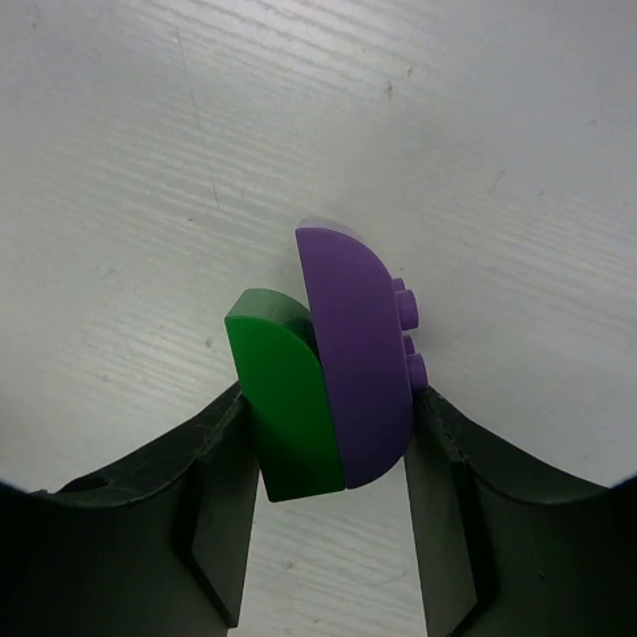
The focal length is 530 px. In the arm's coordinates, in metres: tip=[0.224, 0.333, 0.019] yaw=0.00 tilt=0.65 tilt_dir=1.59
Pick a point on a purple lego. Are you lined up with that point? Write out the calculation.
Purple lego: at (364, 311)
Spot straight below the gripper: (331, 389)
Gap right in the picture ~ 0.008 m
Gap up in the picture ~ 0.027 m
Picture right, in the arm's axes = (cos(yaw), sin(yaw)) = (cos(0.00), sin(0.00)) = (1.000, 0.000)
Picture up, in the arm's axes = (-sin(yaw), cos(yaw)) = (0.000, 1.000)
Move = gap right * picture right + gap up * picture up = 0.008 * (1.000, 0.000) + 0.027 * (0.000, 1.000) = (0.008, 0.027) m
Goal = tip + move = (0.224, 0.333) + (0.008, 0.027) = (0.232, 0.360) m
Length of the move = sqrt(0.008**2 + 0.027**2) = 0.028 m
Lined up (within 0.02 m)? 0.028 >= 0.02, so no
